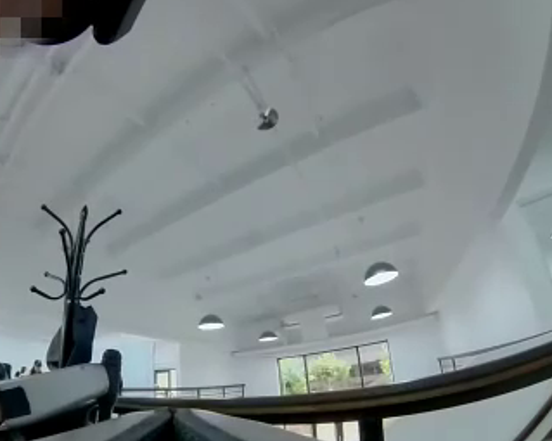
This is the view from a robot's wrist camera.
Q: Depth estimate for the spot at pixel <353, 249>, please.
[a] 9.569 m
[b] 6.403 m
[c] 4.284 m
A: b
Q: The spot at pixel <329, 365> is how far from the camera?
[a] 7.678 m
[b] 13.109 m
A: a
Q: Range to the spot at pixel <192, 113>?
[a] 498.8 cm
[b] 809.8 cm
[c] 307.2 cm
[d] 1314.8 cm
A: c
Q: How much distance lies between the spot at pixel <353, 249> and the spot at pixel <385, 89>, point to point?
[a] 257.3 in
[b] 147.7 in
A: b
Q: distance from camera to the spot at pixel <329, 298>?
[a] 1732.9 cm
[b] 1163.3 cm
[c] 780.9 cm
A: c
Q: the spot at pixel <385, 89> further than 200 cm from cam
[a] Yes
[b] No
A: a
